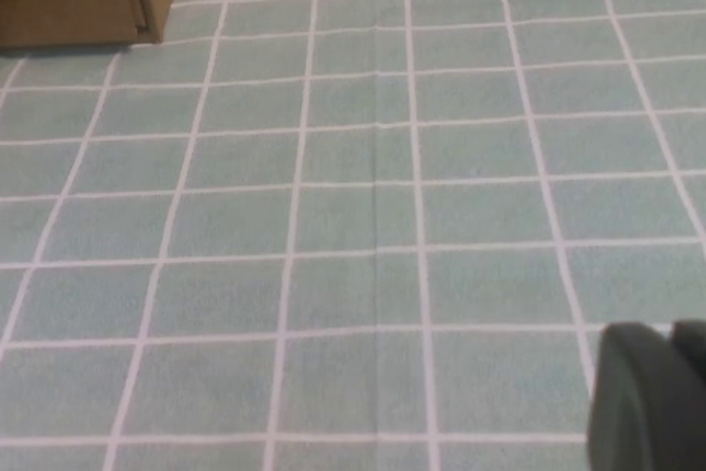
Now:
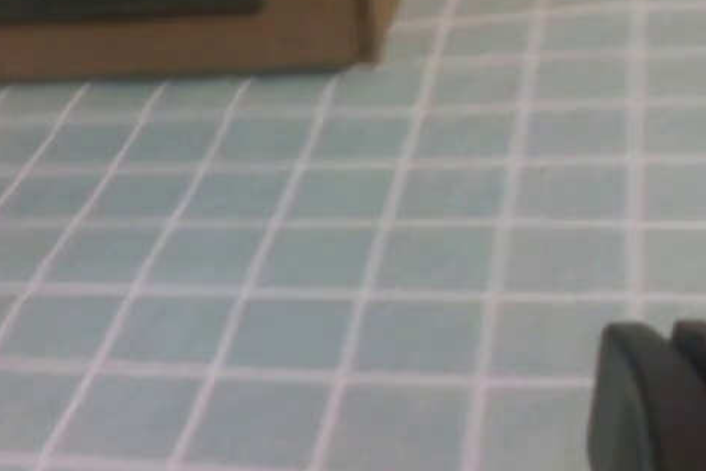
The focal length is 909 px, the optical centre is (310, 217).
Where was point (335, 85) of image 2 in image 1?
[117, 62]
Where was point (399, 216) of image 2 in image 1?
[191, 185]
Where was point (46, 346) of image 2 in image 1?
out of view
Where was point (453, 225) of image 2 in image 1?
[246, 190]
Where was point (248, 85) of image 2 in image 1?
[23, 63]
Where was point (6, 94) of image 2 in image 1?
out of view
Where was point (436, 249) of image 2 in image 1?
[231, 214]
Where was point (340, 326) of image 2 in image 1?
[137, 293]
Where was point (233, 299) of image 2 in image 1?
[20, 273]
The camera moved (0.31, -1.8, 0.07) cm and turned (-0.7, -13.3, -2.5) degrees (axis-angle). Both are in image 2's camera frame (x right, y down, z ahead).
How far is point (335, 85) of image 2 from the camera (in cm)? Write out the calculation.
In image 1: (117, 62)
Lens distortion: small
With the camera's turn undone = (117, 62) rotated by (0.7, 13.3, 2.5) degrees = (338, 50)
Parallax in y = 50 - 85 = -35 px
Pixels from centre = 50 - 217 = -167 px
Depth = (focal length * move down - pixels from centre * move ahead) / parallax = (909 * (-1.8) - (-167) * 0.07) / (-35) = (-1636.2 - (-11.69)) / (-35) = -1624.51 / (-35) = 46.4 cm
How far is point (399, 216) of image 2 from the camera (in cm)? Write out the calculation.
In image 1: (191, 185)
Lens distortion: small
With the camera's turn undone = (191, 185) rotated by (0.7, 13.3, 2.5) degrees = (405, 173)
Parallax in y = 173 - 216 = -43 px
Pixels from centre = 173 - 217 = -44 px
Depth = (focal length * move down - pixels from centre * move ahead) / parallax = (909 * (-1.8) - (-44) * 0.07) / (-43) = (-1636.2 - (-3.08)) / (-43) = -1633.12 / (-43) = 38.0 cm
